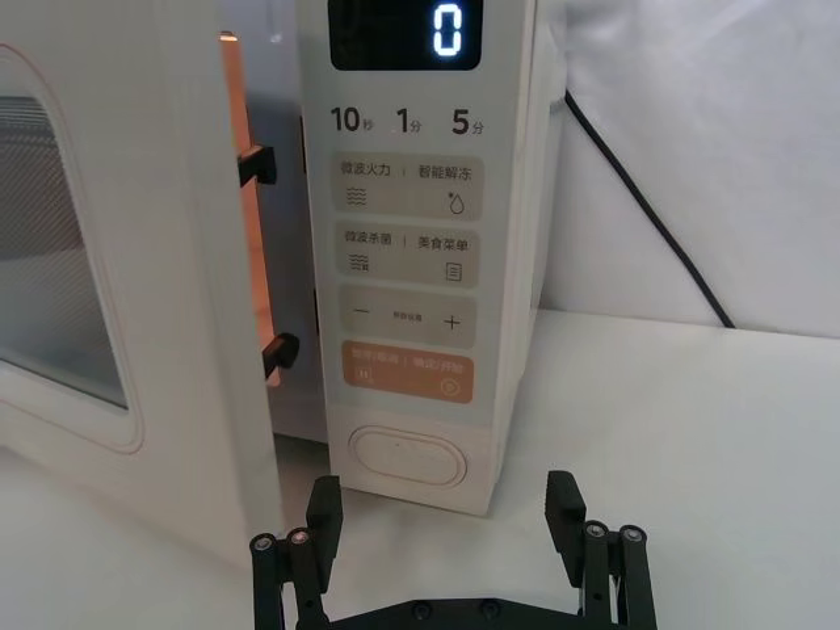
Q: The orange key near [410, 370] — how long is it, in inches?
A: About 2.3 in, I think.
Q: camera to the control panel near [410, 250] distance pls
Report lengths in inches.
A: 7.9 in or so.
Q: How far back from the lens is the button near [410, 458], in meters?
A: The depth is 0.247 m.
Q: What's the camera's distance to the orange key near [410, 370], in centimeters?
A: Around 22.5 cm.
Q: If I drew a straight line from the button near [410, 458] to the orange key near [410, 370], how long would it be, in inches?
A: Straight line: 2.0 in.
